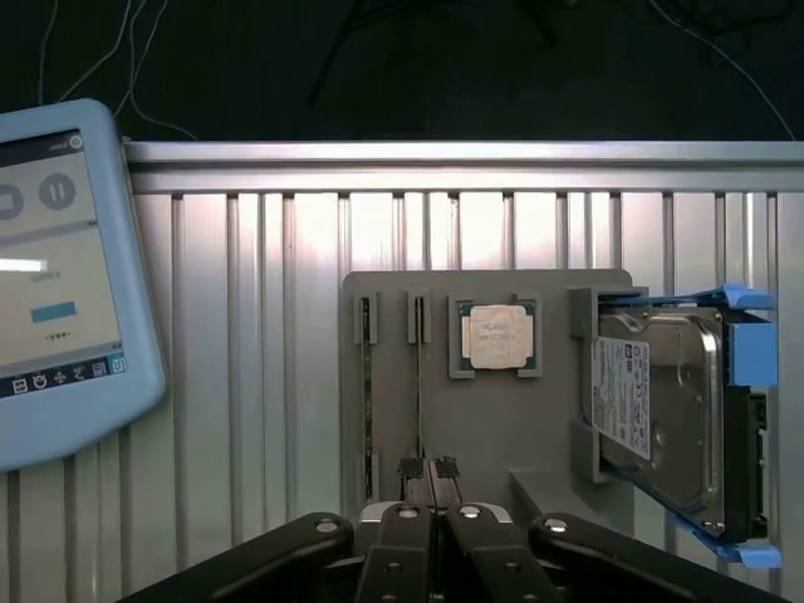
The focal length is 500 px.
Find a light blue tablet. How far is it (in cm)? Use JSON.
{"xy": [82, 371], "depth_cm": 31.9}
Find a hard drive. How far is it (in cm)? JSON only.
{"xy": [682, 432], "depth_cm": 22.9}
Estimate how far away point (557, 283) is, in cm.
35.5
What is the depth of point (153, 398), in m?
0.320
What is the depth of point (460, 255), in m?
0.361
